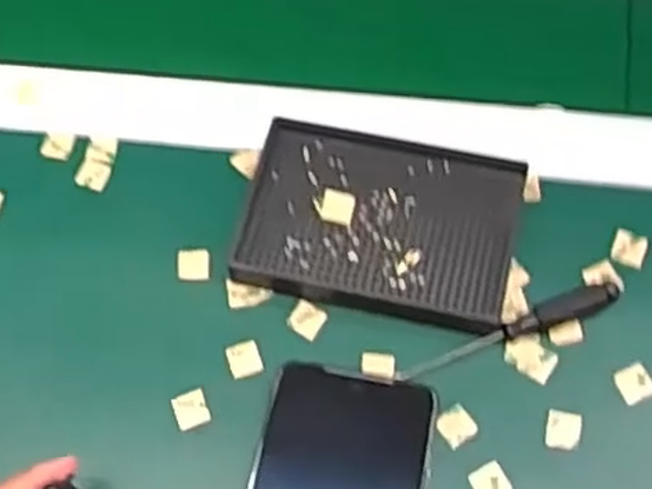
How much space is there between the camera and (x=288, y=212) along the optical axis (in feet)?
1.54

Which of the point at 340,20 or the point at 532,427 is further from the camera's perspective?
the point at 340,20

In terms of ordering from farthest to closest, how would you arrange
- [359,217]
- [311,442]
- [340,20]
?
[340,20] → [359,217] → [311,442]

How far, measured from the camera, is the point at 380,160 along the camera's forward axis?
0.48 meters

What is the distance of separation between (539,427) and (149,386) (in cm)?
19.0

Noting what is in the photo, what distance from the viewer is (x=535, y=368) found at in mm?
443

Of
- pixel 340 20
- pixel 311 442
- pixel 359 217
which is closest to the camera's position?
pixel 311 442

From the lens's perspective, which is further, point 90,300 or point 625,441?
point 90,300

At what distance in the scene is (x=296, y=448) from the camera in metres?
0.43

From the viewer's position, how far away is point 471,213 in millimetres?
464

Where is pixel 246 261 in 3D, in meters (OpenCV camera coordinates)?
(-0.040, 0.009, 0.460)

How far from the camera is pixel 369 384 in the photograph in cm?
43.1

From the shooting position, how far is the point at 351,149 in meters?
0.48

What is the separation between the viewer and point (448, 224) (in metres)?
0.46

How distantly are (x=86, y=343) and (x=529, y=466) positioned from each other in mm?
227

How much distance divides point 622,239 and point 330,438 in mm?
181

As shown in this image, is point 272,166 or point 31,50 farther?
point 31,50

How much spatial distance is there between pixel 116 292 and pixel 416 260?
0.16 metres

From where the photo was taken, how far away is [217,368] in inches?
17.84

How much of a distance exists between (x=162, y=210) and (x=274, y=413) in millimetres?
131

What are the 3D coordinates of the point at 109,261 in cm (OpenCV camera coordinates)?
(-11.4, 0.9, 48.5)

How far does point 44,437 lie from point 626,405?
0.28 metres

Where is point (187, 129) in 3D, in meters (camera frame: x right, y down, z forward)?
(-0.078, -0.065, 0.517)
